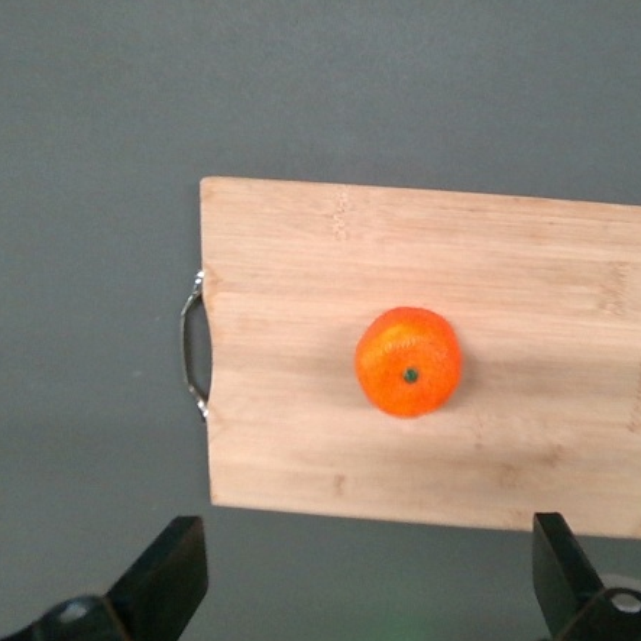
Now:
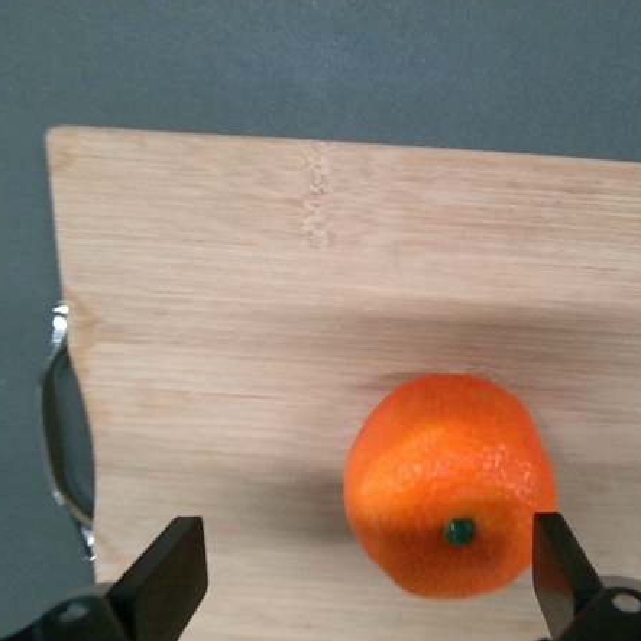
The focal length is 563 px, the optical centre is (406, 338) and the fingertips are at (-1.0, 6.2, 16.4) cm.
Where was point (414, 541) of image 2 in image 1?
[388, 380]
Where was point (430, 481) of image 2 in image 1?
[395, 349]
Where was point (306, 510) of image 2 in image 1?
[330, 388]
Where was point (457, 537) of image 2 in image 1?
[409, 377]
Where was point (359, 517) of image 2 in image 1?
[361, 372]
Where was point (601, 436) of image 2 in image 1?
[495, 345]
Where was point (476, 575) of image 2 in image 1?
[420, 399]
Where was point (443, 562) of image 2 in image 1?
[403, 390]
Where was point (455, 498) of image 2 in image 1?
[408, 357]
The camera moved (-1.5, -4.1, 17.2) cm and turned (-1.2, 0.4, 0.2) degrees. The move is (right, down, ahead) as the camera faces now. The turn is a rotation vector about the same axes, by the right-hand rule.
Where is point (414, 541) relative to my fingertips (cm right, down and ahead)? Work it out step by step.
In image 1: (388, 380)
Lens distortion: small
With the camera's turn undone = (388, 380) rotated by (1.2, -0.4, -0.2) degrees = (384, 368)
Shift in y = 368 − 541 = -173 px
Pixels from centre = 368 − 338 = 30 px
Depth = (focal length × move down − pixels from centre × move ahead) / shift = (563 × (-4.1) − 30 × 17.2) / (-173) = (-2308.3 − 516) / (-173) = -2824.3 / (-173) = 16.3 cm
Right of the camera = (x − centre x) × depth / focal length = (414 − 406) × 16.3 / 563 = 0.2 cm
Down from the camera = (y − centre y) × depth / focal length = (541 − 338) × 16.3 / 563 = 5.9 cm
Offset = (right, down, depth) − fingertips = (0.2, 5.9, 16.3) − (-1.0, 6.2, 16.4) = (1.2, -0.3, -0.1) cm
Between the fingers? yes
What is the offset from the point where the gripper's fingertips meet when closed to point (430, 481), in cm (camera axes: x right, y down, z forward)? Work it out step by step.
In image 1: (395, 349)
Lens distortion: small
With the camera's turn undone = (395, 349) rotated by (1.2, -0.4, -0.2) degrees = (391, 337)
Shift in y = 337 − 481 = -144 px
Pixels from centre = 337 − 338 = -1 px
Depth = (focal length × move down − pixels from centre × move ahead) / shift = (563 × (-4.1) − (-1) × 17.2) / (-144) = (-2308.3 − (-17.2)) / (-144) = -2291.1 / (-144) = 15.9 cm
Right of the camera = (x − centre x) × depth / focal length = (430 − 406) × 15.9 / 563 = 0.7 cm
Down from the camera = (y − centre y) × depth / focal length = (481 − 338) × 15.9 / 563 = 4.0 cm
Offset = (right, down, depth) − fingertips = (0.7, 4.0, 15.9) − (-1.0, 6.2, 16.4) = (1.7, -2.2, -0.5) cm
Between the fingers? no
